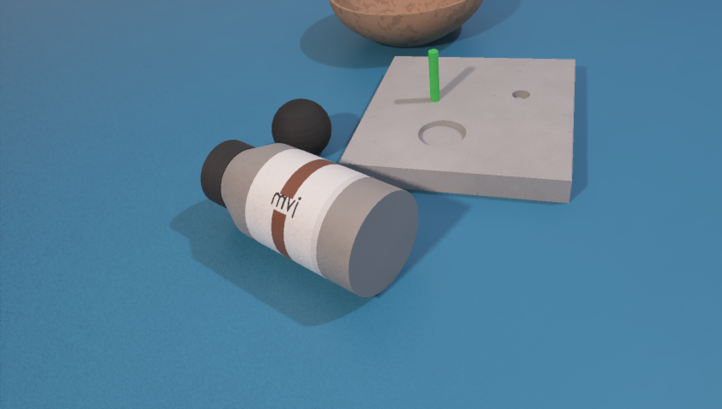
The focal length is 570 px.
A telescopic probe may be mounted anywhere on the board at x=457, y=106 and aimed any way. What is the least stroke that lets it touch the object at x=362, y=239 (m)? About 0.019 metres
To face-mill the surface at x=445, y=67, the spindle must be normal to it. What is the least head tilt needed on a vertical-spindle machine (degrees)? About 0°
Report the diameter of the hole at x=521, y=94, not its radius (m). About 0.009 metres
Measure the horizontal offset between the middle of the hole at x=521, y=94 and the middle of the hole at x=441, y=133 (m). About 0.052 metres
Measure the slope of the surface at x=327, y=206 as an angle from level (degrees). About 28°
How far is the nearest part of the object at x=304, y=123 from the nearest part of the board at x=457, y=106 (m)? About 0.011 metres
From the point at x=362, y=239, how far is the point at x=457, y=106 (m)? About 0.127 metres
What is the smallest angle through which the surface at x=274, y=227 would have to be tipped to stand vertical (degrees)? About 18°
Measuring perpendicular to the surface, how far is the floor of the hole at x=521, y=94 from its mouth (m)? About 0.004 metres
